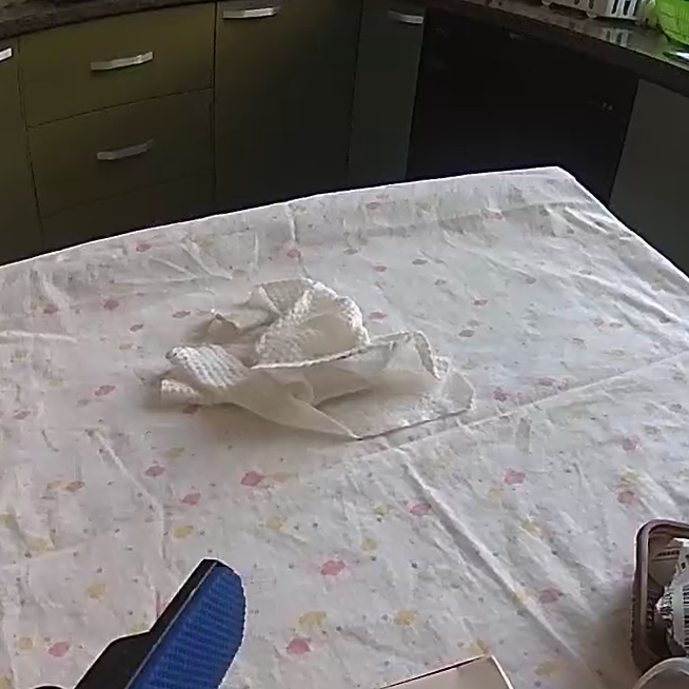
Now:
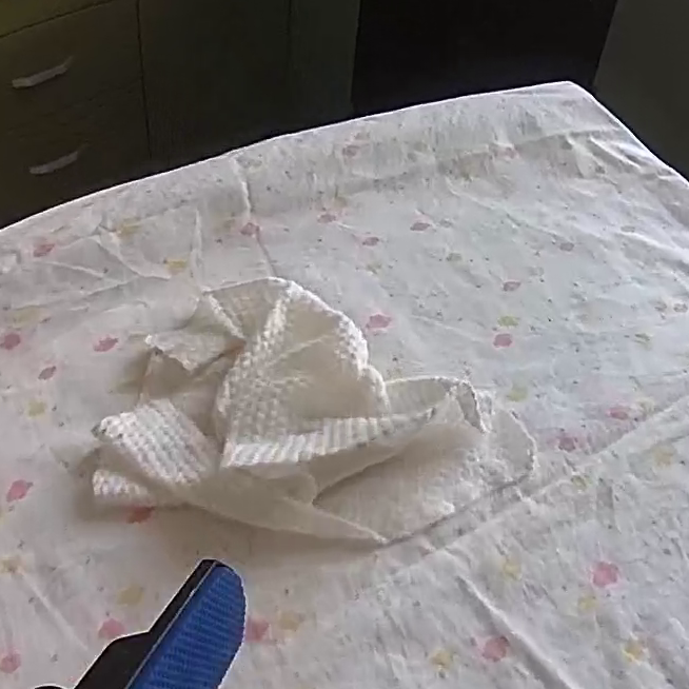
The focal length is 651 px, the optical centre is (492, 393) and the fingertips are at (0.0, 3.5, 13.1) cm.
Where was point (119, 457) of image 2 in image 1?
[182, 371]
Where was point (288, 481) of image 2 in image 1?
[294, 386]
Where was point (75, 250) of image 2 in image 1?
[166, 251]
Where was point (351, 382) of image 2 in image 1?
[347, 335]
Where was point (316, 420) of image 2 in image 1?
[321, 356]
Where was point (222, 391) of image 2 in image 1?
[260, 340]
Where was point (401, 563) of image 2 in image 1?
[365, 451]
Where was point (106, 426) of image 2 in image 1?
[176, 352]
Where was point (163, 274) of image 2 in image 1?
[228, 276]
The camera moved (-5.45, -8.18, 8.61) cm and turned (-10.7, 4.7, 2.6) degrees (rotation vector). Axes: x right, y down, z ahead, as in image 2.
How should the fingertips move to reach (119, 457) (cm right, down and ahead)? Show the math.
Match in image 1: (182, 371)
Lens distortion: noticeable, but triangulation still works here
Corrected for the turn = (182, 371) rotated by (10.7, -4.7, -2.6) degrees = (102, 260)
Disparity in y = 260 − 457 = -197 px
Pixels from centre = 260 − 393 = -133 px
Depth = (focal length × move down − pixels from centre × move ahead) / disparity = (651 × (-8.18) − (-133) × 8.61) / (-197) = (-5325.18 − (-1145.13)) / (-197) = -4180.05 / (-197) = 21.2 cm
Right of the camera ≈ -13.8 cm
Down from the camera ≈ 2.4 cm
From the fingertips = (right, down, depth) − fingertips = (-13.8, 2.4, 21.2) − (0.0, 3.5, 13.1) = (-13.8, -1.1, 8.1) cm
Between the fingers? no
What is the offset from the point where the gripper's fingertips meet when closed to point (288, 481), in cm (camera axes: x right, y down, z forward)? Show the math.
Match in image 1: (294, 386)
Lens distortion: small
Corrected for the turn = (294, 386) rotated by (10.7, -4.7, -2.6) degrees = (227, 271)
Disparity in y = 271 − 481 = -210 px
Pixels from centre = 271 − 393 = -122 px
Depth = (focal length × move down − pixels from centre × move ahead) / disparity = (651 × (-8.18) − (-122) × 8.61) / (-210) = (-5325.18 − (-1050.42)) / (-210) = -4274.76 / (-210) = 20.4 cm
Right of the camera ≈ -6.7 cm
Down from the camera ≈ 2.9 cm
From the fingertips = (right, down, depth) − fingertips = (-6.7, 2.9, 20.4) − (0.0, 3.5, 13.1) = (-6.7, -0.6, 7.3) cm
Between the fingers? no
